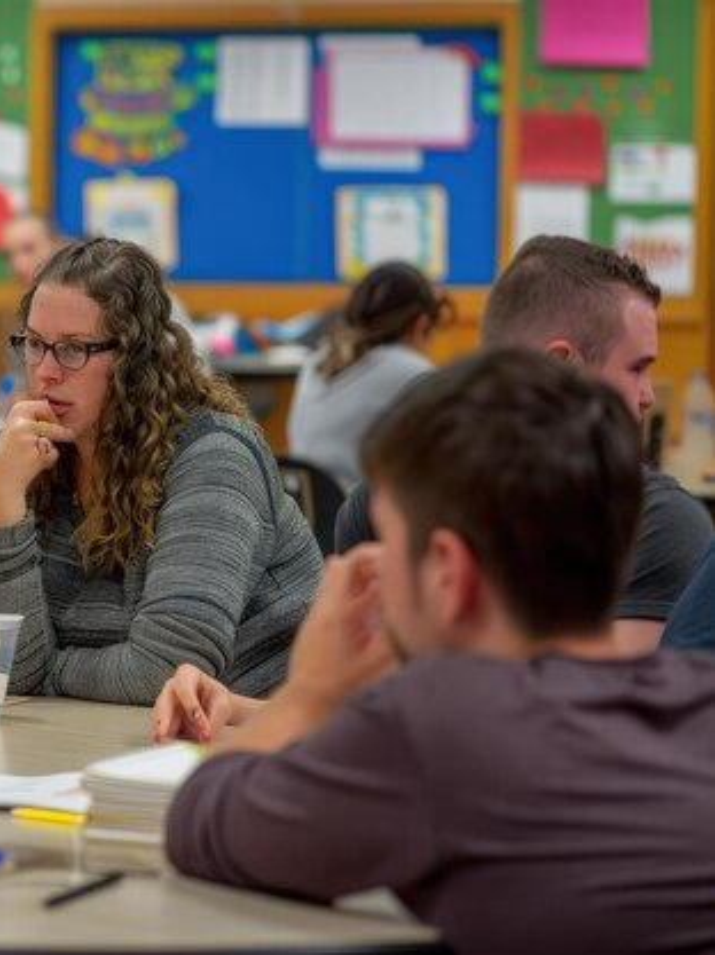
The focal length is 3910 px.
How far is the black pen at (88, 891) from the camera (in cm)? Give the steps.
Edges: (43, 906), (124, 873)
Real size across the view ≈ 7.4 cm
Apparent size = √((124 - 43)² + (906 - 873)²) = 87 px
Distance = focal length · real size / apparent size = 3910 · 7.4 / 87 = 332.6 cm
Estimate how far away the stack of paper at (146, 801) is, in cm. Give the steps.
Edges: (83, 769), (195, 769)
Real size across the view ≈ 10.4 cm
Apparent size = 195 - 83 = 112 px
Distance = focal length · real size / apparent size = 3910 · 10.4 / 112 = 363.1 cm
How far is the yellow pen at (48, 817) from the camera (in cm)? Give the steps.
Edges: (11, 812), (86, 821)
Real size across the view ≈ 7.4 cm
Apparent size = √((86 - 11)² + (821 - 812)²) = 76 px
Distance = focal length · real size / apparent size = 3910 · 7.4 / 76 = 380.7 cm
